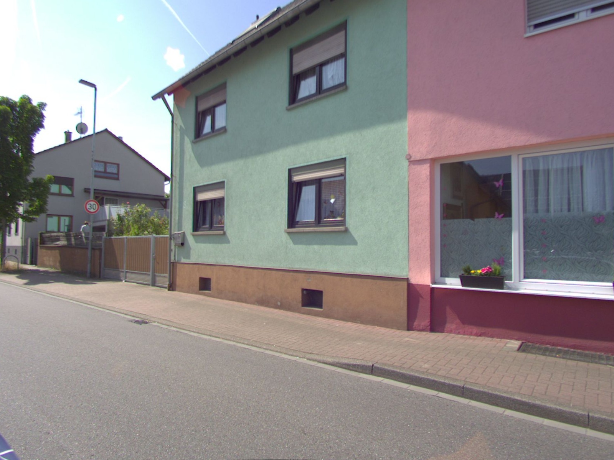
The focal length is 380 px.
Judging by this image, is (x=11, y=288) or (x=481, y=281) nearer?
(x=481, y=281)

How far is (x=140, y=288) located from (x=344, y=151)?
353 inches

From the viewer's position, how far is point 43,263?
20.0 m

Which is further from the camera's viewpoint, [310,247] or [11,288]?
[11,288]

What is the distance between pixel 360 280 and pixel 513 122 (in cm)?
334

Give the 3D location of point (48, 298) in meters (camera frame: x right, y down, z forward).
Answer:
(-7.60, 1.95, 10.72)

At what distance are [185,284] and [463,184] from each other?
25.5ft

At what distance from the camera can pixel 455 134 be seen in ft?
19.8

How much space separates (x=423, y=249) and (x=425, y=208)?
0.64m

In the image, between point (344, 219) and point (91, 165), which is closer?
point (344, 219)

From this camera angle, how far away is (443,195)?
20.5 feet

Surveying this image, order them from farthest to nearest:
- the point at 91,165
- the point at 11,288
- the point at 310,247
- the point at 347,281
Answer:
the point at 91,165 > the point at 11,288 > the point at 310,247 > the point at 347,281

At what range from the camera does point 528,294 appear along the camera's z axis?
5381mm

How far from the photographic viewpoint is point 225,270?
961 centimetres

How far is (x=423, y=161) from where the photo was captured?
6.32 meters

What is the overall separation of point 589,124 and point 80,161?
99.8 ft

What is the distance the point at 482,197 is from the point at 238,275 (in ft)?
18.1

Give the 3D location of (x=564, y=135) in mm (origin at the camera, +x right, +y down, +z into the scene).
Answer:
(3342, -1205, 5261)

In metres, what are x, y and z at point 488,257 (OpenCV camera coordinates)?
(2.69, 0.40, 5.94)

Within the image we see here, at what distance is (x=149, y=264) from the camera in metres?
12.8

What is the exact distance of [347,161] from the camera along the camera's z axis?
24.1 feet

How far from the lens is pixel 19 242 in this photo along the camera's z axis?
25.9 meters

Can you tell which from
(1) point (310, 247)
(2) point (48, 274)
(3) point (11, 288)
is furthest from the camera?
(2) point (48, 274)
